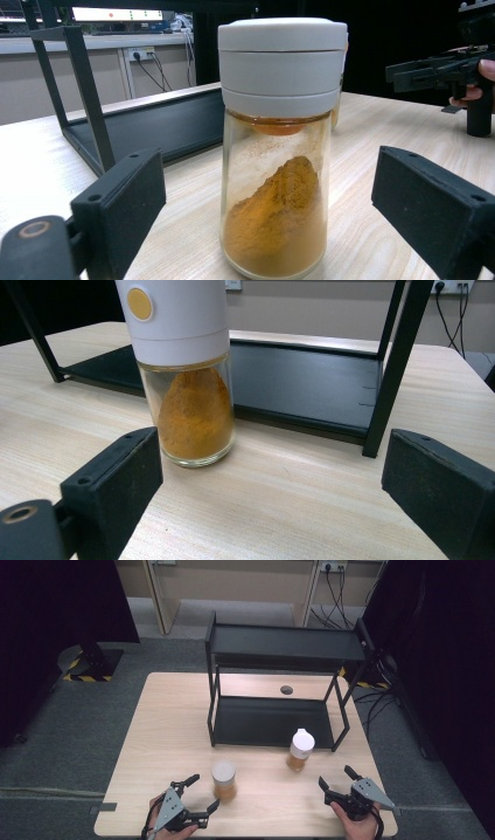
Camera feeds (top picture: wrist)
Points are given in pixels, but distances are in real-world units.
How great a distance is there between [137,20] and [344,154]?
1.799 m

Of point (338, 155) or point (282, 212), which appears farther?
point (338, 155)

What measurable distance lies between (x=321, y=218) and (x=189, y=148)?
191mm

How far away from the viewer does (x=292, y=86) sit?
9.2 cm

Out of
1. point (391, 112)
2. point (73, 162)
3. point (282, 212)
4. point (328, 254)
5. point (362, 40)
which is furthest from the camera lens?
point (362, 40)

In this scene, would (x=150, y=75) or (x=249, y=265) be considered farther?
(x=150, y=75)

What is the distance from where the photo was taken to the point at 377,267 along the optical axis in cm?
15.0

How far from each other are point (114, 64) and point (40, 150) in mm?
1269

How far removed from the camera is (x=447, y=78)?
29.2 centimetres

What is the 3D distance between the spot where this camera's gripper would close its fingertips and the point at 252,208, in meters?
0.027

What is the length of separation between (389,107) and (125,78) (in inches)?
55.61

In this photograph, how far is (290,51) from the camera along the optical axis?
0.087 metres

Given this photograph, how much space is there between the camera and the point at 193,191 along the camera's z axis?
0.230 m

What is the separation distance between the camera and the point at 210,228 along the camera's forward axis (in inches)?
7.32

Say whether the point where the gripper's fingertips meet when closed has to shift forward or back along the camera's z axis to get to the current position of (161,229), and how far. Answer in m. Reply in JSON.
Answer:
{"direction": "forward", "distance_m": 0.072}

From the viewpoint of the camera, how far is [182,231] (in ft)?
0.601

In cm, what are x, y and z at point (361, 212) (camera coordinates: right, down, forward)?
(8.9, 5.6, 19.7)

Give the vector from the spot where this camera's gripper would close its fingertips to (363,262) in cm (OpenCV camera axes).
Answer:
(6.1, 6.7, 4.0)

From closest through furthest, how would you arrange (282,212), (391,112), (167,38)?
(282,212)
(391,112)
(167,38)

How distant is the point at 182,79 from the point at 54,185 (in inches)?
62.94

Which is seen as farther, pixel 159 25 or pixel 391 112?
pixel 159 25

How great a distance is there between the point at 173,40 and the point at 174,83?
0.279m

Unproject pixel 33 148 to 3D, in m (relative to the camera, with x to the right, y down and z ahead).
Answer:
(-0.265, 0.010, 0.312)

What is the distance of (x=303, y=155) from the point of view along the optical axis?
4.29 inches

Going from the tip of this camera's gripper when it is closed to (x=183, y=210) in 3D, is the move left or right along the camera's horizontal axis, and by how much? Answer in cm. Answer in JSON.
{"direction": "left", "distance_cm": 6.1}

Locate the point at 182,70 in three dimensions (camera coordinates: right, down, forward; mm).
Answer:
(-438, -475, 1720)

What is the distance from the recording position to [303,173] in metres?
0.112
